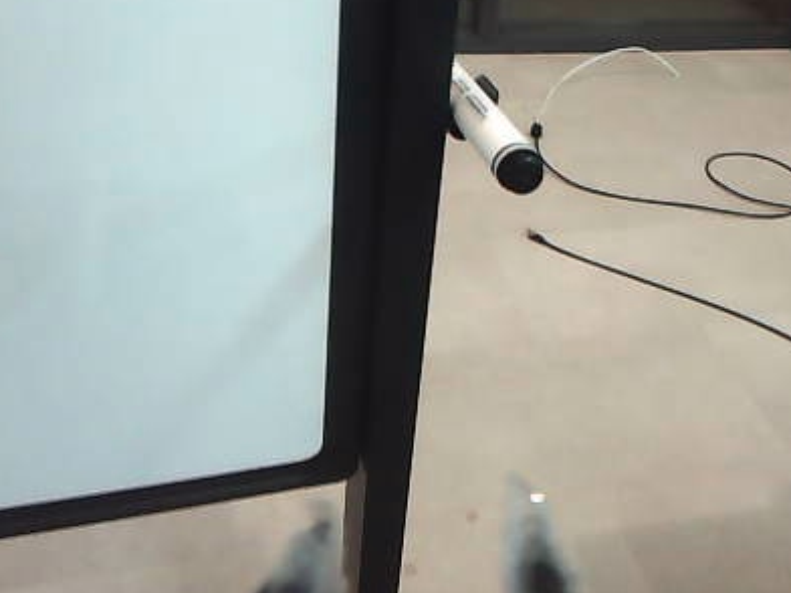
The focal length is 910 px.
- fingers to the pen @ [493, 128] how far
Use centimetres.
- I estimate 20.2 centimetres.
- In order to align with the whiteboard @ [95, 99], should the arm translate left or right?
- It's left for the whiteboard @ [95, 99].
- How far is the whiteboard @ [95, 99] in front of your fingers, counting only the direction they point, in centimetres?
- Roughly 19.0 centimetres.
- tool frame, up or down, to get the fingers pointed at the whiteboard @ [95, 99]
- Move down.
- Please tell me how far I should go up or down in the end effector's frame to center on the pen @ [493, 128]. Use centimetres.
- It's 5.7 centimetres down.
